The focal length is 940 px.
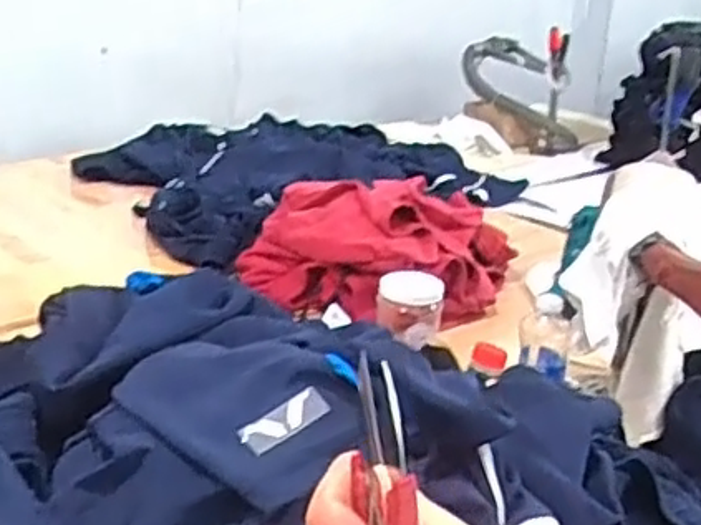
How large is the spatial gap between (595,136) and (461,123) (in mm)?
404

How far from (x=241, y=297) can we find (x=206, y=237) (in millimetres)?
789

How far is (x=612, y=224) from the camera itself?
1.05m

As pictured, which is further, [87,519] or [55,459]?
[55,459]

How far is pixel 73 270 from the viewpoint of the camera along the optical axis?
1600 millimetres

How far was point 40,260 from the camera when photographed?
1.66 m

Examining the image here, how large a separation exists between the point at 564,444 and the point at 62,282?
1.06m

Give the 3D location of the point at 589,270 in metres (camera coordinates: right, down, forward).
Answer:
(0.278, 0.010, 1.083)

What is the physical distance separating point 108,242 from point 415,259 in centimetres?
62.3

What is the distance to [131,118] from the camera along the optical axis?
2721 millimetres

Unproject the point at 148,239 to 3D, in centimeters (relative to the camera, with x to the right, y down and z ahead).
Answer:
(-37.5, -4.3, 175.5)

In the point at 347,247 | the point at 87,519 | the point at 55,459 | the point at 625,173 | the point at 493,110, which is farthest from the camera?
the point at 493,110

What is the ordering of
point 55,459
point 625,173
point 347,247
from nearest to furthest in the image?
point 55,459
point 625,173
point 347,247

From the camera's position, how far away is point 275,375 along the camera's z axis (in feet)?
2.06

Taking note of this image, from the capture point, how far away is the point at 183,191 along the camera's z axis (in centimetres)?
167.8

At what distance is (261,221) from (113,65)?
128.8 centimetres

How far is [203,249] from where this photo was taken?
5.204 ft

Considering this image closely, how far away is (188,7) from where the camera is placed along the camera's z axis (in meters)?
2.67

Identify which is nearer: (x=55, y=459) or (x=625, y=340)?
(x=55, y=459)

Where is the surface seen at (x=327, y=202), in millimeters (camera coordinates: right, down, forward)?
(-38, -99, 1557)

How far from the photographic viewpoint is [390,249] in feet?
4.72

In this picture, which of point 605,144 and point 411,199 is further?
point 605,144

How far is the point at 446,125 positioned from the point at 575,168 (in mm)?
367
